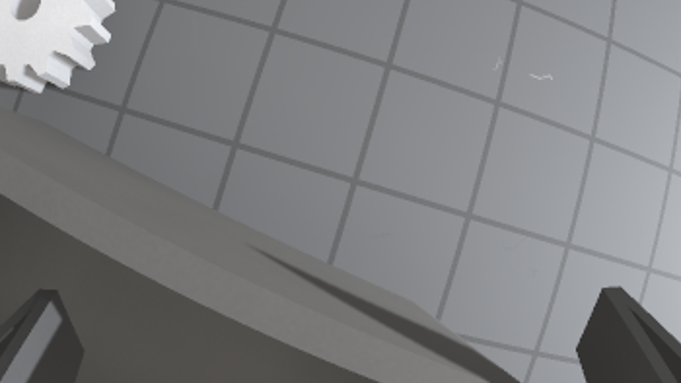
Report the depth difference of the spot at (409, 88) with respect to the gear seen at (53, 20). A rough figure will do. 0.03 m
please estimate depth for the bin seen at (160, 370)
A rough figure will do. 0.14 m
Less than 0.3 m between the lens and the spot at (121, 78)? yes
